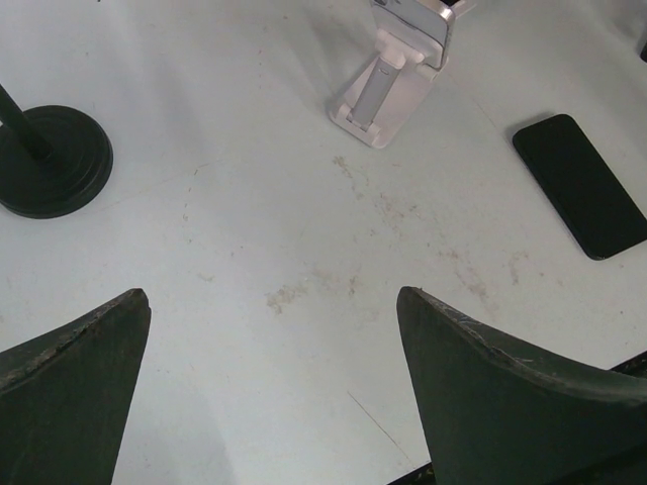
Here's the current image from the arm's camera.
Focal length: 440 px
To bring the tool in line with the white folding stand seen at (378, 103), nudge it right.
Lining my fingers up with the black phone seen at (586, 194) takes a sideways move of 30 centimeters right.
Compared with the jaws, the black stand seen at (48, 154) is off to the left.
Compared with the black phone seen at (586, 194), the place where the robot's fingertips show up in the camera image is lower.
